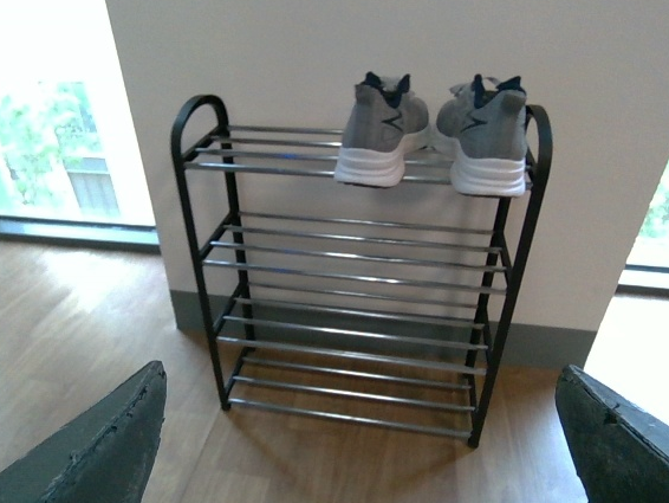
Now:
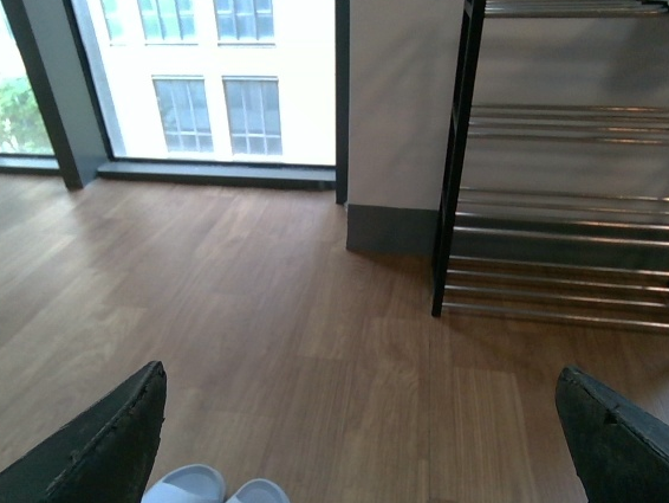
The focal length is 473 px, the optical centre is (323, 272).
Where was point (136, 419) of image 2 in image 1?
on the gripper
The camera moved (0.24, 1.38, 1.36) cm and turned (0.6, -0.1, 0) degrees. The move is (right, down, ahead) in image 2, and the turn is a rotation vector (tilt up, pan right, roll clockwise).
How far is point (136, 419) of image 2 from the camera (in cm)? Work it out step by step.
In image 1: it moves with the camera, so can't triangulate
Depth ≈ 8.3 cm
